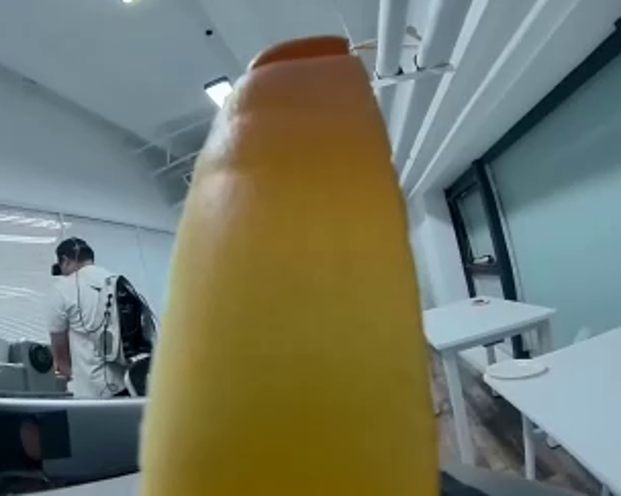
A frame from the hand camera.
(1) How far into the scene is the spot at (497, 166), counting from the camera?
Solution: It's roughly 207.1 cm from the lens.
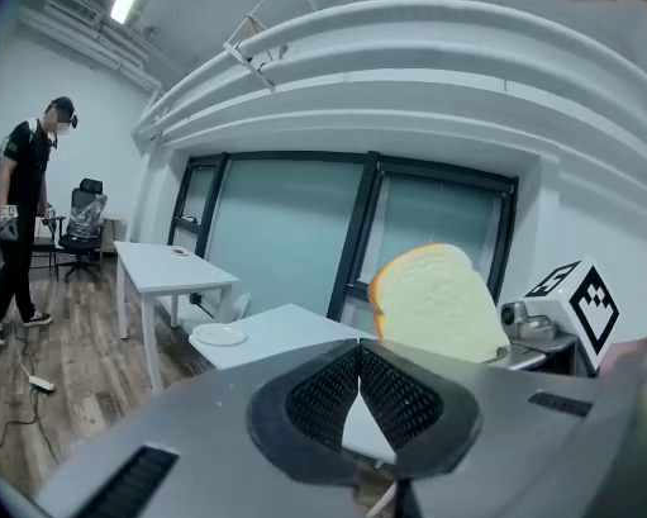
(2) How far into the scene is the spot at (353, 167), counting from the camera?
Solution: It's roughly 122.3 cm from the lens.
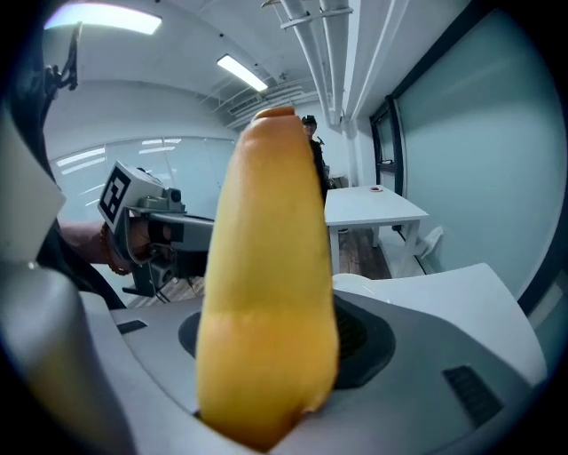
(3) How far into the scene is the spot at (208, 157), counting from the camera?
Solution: It's roughly 276.0 cm from the lens.
